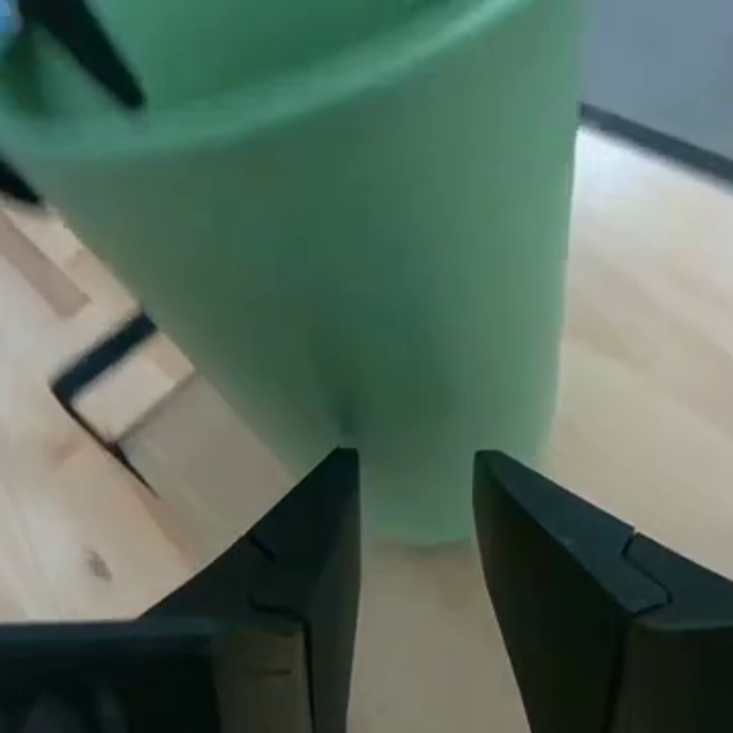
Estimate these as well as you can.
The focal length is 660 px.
[INFO] lens-to-green tumbler at x=320, y=200 distance (centimetres): 7.0
[INFO] the green tumbler at x=320, y=200 lateral side vs the fingertips: left
